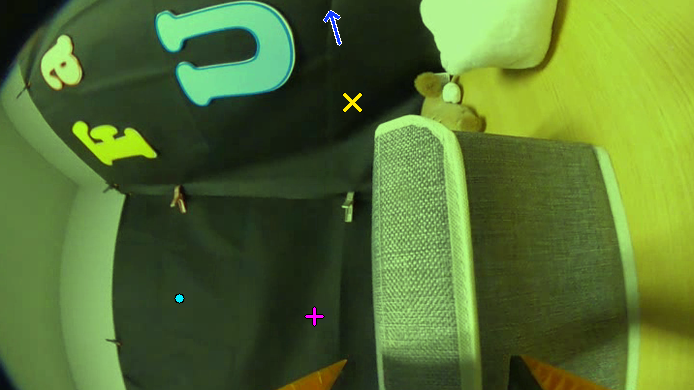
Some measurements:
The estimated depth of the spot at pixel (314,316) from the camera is 39.7 inches.
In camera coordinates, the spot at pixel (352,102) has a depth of 30.7 inches.
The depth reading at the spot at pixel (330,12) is 19.8 inches.
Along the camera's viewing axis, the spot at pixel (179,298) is 43.8 inches out.
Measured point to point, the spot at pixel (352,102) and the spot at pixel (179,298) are 41.7 inches apart.
